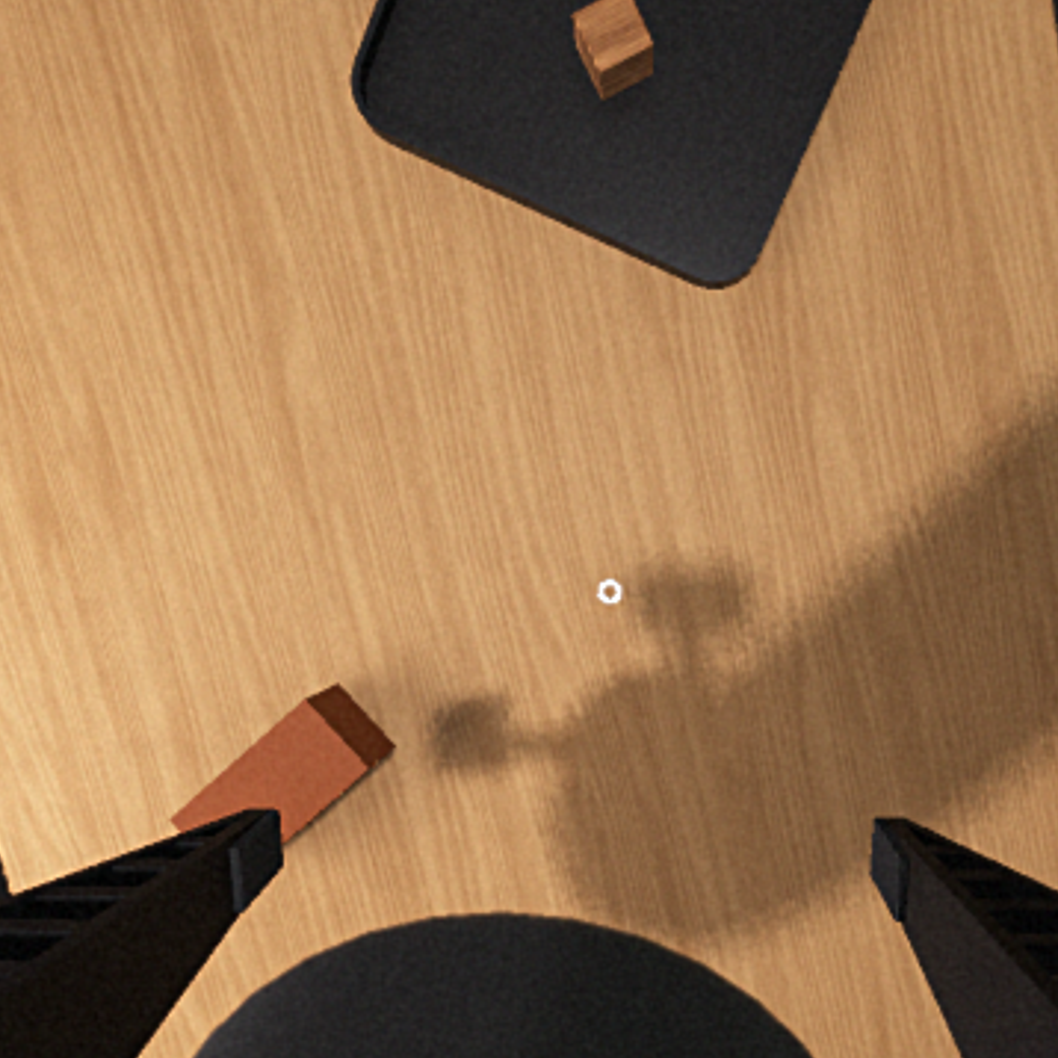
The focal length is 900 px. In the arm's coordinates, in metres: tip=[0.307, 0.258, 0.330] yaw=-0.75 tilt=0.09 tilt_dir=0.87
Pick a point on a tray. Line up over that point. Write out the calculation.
Tray: pixel (648, 149)
Spot straight below the gripper: (620, 649)
Gap right in the picture ~ 0.011 m
Gap up in the picture ~ 0.222 m
Picture right, in the arm's axes = (cos(yaw), sin(yaw)) = (cos(-0.75), sin(-0.75)) = (0.732, -0.682)
Picture up, in the arm's axes = (-sin(yaw), cos(yaw)) = (0.682, 0.732)
Move = gap right * picture right + gap up * picture up = 0.011 * (0.732, -0.682) + 0.222 * (0.682, 0.732) = (0.159, 0.155) m
New position = tip + move = (0.307, 0.258) + (0.159, 0.155) = (0.466, 0.413) m
Distance to move = sqrt(0.159**2 + 0.155**2) = 0.222 m
Lined up already (within 0.02 m)? 0.222 >= 0.02, so no
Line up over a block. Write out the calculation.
Block: pixel (294, 763)
Spot straight below the gripper: (620, 649)
Gap right in the picture ~ -0.141 m
Gap up in the picture ~ -0.047 m
Picture right, in the arm's axes = (cos(yaw), sin(yaw)) = (cos(-0.75), sin(-0.75)) = (0.732, -0.682)
Picture up, in the arm's axes = (-sin(yaw), cos(yaw)) = (0.682, 0.732)
Move = gap right * picture right + gap up * picture up = -0.141 * (0.732, -0.682) + (-0.047) * (0.682, 0.732) = (-0.135, 0.062) m
New position = tip + move = (0.307, 0.258) + (-0.135, 0.062) = (0.172, 0.320) m
Distance to move = sqrt((-0.135)**2 + 0.062**2) = 0.149 m
Lined up already (within 0.02 m)? 0.149 >= 0.02, so no
